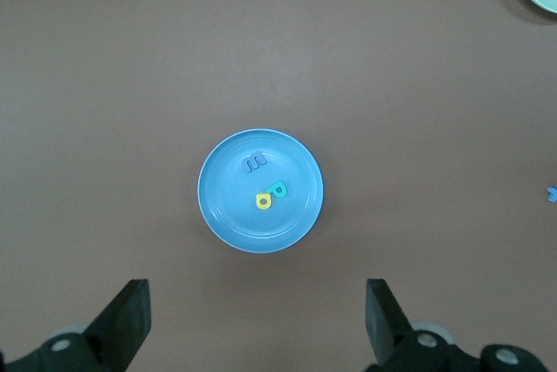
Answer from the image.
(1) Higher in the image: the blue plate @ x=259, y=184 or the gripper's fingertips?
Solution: The blue plate @ x=259, y=184.
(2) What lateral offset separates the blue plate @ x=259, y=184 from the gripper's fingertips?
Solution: Left by 2.8 cm.
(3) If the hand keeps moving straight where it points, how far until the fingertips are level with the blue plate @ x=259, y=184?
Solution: 43.0 cm.
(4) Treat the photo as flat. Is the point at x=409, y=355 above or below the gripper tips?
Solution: Below.
